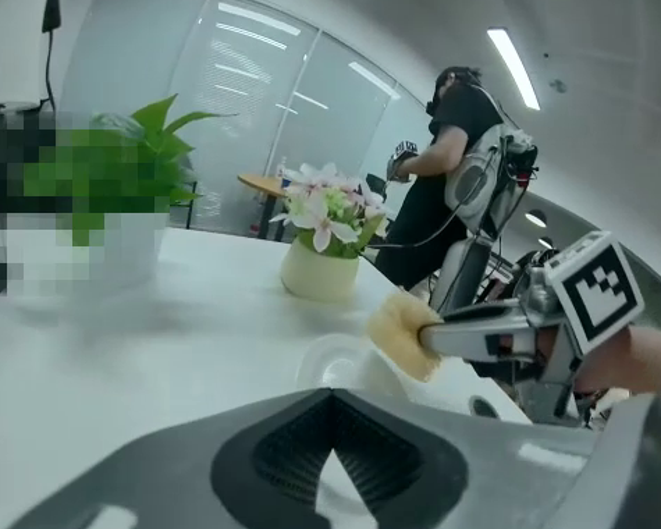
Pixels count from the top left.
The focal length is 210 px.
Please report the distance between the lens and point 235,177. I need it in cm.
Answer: 190.6cm
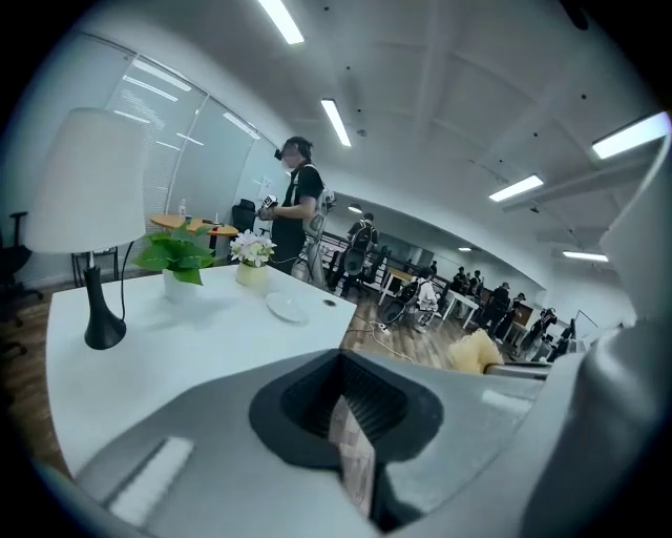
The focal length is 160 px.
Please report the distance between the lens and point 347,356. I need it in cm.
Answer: 9.4cm
